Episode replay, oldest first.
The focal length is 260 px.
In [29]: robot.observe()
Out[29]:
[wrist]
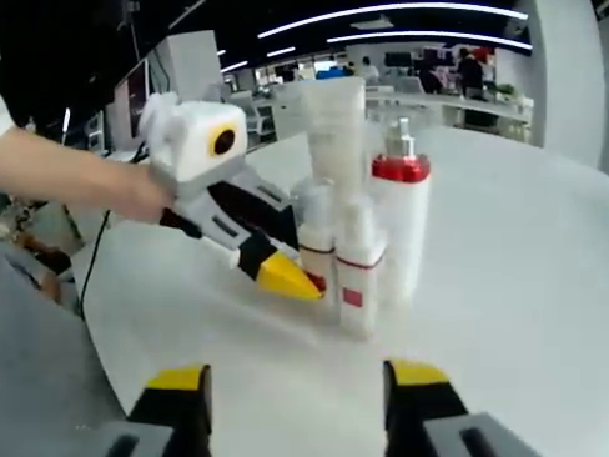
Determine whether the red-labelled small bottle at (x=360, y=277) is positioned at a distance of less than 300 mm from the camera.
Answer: Yes
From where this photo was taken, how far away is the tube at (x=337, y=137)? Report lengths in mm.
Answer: 182 mm
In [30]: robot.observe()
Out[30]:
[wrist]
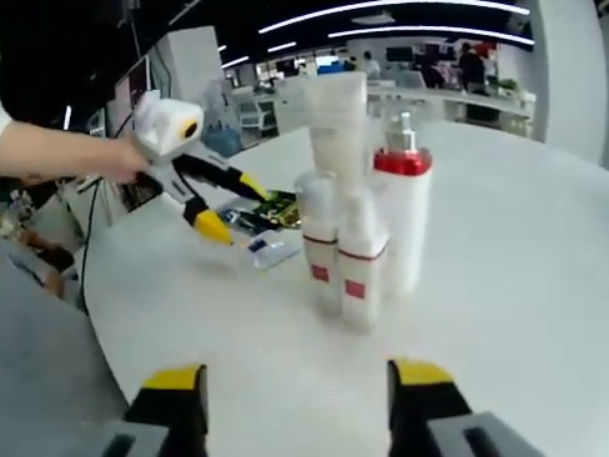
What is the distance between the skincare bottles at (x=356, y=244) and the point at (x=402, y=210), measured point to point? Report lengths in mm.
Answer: 48 mm
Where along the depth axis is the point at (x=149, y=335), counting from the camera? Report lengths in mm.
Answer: 219 mm
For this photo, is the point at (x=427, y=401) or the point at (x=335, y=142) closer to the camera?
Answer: The point at (x=427, y=401)
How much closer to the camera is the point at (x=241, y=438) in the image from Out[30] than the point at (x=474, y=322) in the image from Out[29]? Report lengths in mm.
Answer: 51 mm
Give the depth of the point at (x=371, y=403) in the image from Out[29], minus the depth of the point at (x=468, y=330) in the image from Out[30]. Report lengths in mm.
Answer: -30 mm
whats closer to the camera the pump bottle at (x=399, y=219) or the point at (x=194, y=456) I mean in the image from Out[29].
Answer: The point at (x=194, y=456)
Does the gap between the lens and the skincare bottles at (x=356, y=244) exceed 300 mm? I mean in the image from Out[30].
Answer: No
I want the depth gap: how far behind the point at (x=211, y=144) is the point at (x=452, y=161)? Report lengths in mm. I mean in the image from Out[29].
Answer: 345 mm
